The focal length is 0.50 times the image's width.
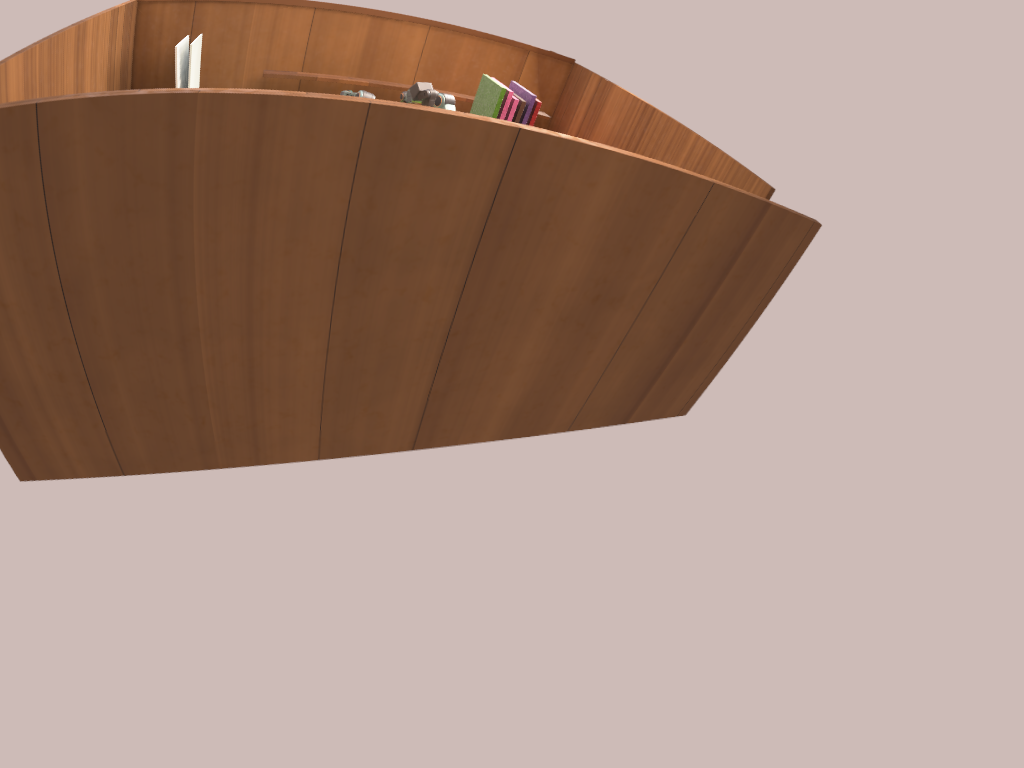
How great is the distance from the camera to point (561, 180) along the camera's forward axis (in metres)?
1.566

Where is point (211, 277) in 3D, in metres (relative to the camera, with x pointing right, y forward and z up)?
(-0.896, 1.313, 0.318)

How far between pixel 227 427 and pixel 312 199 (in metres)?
1.011

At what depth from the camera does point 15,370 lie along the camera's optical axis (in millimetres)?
1141

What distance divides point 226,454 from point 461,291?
119.2 cm

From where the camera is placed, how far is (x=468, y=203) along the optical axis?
1.505 m

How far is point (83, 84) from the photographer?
1669 mm

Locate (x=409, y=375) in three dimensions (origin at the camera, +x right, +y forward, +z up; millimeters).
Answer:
(-405, 1981, 34)

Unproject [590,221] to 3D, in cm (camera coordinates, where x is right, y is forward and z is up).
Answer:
(28.1, 174.5, 58.2)

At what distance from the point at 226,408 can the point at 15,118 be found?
126.6 centimetres

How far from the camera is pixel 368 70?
3318 mm

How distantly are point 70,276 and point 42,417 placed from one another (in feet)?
2.223

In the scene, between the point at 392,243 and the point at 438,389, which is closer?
the point at 392,243

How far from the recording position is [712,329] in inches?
103.17

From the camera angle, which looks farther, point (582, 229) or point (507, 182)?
point (582, 229)

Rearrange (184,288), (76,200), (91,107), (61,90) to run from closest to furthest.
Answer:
(91,107) → (76,200) → (184,288) → (61,90)

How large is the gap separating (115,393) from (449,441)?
1515 mm

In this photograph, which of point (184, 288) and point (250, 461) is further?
point (250, 461)

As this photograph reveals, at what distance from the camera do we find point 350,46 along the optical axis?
10.213 ft

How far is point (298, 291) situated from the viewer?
4.887ft

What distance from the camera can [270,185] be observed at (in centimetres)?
119.9

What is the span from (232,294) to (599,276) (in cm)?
135.4

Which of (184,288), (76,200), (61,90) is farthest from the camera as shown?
(61,90)
